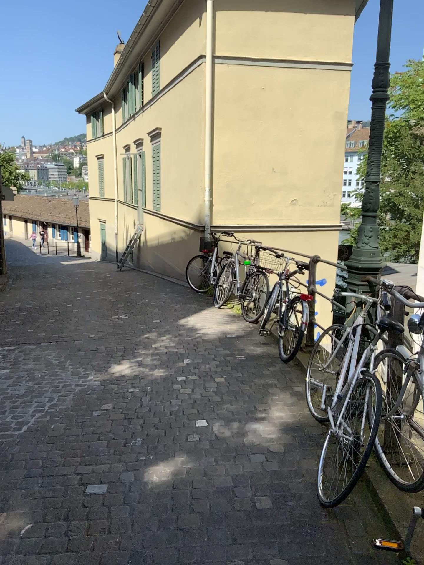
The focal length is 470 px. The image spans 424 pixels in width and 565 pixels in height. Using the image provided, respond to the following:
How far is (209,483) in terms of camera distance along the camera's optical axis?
8.13 feet

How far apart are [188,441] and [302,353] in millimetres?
2126

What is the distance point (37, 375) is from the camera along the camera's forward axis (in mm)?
4289

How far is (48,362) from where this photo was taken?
4668mm

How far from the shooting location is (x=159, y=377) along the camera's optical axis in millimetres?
4160

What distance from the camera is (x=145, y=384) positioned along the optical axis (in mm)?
3992

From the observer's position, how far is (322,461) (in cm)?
246

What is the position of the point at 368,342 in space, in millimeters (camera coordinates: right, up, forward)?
(899, -353, 2730)

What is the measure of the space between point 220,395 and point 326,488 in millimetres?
1463

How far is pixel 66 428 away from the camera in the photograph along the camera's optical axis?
3.18 meters

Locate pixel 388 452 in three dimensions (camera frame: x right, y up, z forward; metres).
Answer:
(0.97, -0.94, 2.60)

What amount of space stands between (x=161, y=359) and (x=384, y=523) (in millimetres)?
2874

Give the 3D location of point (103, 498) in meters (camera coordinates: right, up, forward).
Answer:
(-0.55, -1.09, 2.37)

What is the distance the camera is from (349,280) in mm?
3186

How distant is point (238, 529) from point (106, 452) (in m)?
1.04

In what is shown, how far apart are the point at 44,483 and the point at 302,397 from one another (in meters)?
1.98

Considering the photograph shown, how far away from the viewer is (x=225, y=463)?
105 inches
